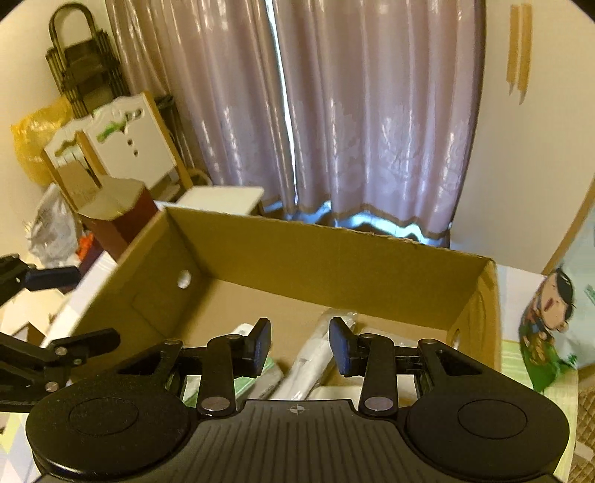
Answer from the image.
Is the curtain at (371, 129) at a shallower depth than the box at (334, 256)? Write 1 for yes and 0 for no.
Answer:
0
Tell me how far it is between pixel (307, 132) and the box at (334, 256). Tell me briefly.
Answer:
I'd say 111.4 cm.
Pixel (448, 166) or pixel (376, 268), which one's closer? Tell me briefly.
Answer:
Pixel (376, 268) is nearer.
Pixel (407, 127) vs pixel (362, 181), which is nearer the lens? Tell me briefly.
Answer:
Pixel (407, 127).
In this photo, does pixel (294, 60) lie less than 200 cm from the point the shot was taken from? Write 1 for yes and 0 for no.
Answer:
1
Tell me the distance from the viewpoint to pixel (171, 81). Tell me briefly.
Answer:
Maybe 119.4 cm.
